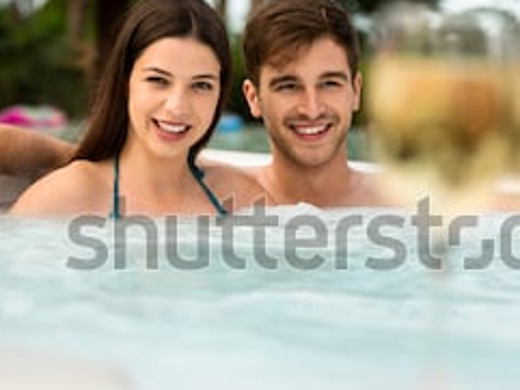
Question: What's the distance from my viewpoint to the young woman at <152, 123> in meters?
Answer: 3.00

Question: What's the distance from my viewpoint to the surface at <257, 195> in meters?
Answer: 3.36

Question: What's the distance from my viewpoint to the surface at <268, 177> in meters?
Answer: 3.40

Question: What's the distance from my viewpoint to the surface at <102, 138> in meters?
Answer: 3.16

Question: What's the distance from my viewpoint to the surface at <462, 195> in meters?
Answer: 1.88

